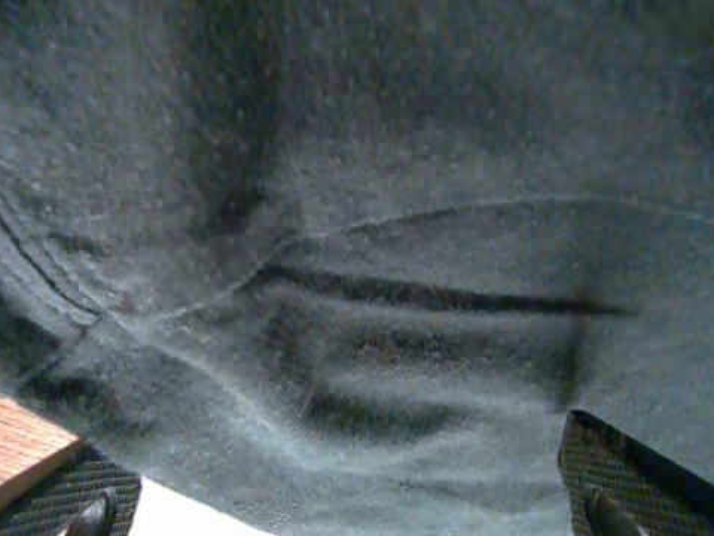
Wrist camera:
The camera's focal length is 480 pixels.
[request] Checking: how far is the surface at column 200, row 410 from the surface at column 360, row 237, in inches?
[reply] ~1.7 in
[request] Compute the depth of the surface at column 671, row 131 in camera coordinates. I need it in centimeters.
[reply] ~7.2 cm
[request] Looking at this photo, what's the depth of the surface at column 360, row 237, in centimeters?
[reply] ~7.6 cm
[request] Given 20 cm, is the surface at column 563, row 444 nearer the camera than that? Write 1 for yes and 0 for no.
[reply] 1
